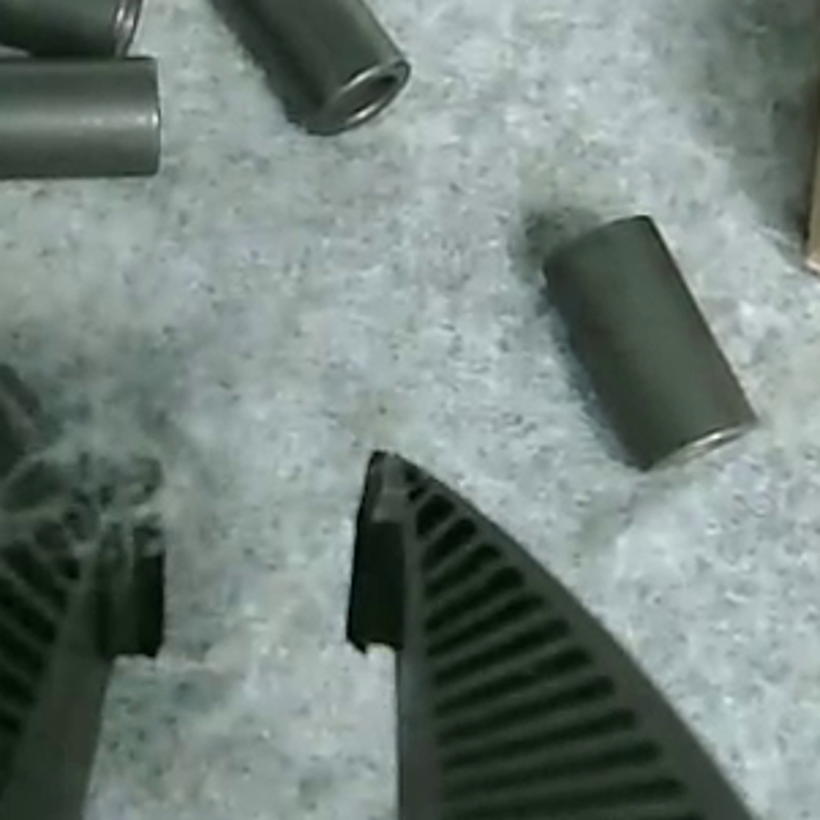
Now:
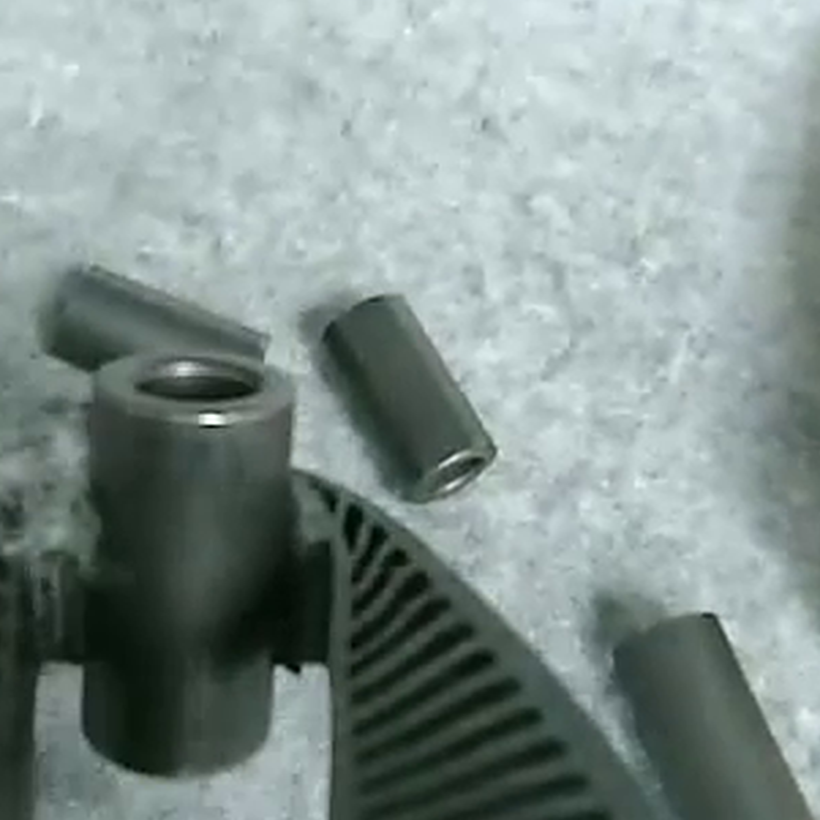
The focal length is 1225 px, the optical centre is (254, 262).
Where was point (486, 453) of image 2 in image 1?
[398, 71]
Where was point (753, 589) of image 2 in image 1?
[695, 189]
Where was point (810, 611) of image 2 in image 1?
[756, 205]
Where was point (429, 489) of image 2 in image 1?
[336, 116]
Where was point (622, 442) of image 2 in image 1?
[552, 48]
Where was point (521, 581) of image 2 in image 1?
[445, 206]
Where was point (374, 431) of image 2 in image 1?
[272, 59]
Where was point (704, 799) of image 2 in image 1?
[638, 404]
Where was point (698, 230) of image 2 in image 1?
out of view
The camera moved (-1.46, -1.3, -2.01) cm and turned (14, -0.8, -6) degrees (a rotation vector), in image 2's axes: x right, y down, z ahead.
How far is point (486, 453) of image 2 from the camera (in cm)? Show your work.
In image 1: (398, 71)
Lens distortion: small
Without the rotation = (398, 71) rotated by (-14, 0.8, 6) degrees = (418, 388)
Shift in x = 418 - 486 = -68 px
Pixels from centre = 418 - 254 = 164 px
Depth = (focal length * move right - pixels from centre * move ahead) / shift = (1225 * (-1.46) - 164 * (-2.01)) / (-68) = (-1788.5 - (-329.64)) / (-68) = -1458.86 / (-68) = 21.5 cm
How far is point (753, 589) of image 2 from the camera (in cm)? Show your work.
In image 1: (695, 189)
Lens distortion: small
Without the rotation = (695, 189) rotated by (-14, 0.8, 6) degrees = (713, 540)
Shift in y = 540 - 589 = -49 px
Pixels from centre = 540 - 262 = 278 px
Depth = (focal length * move down - pixels from centre * move ahead) / shift = (1225 * (-1.3) - 278 * (-2.01)) / (-49) = (-1592.5 - (-558.78)) / (-49) = -1033.72 / (-49) = 21.1 cm
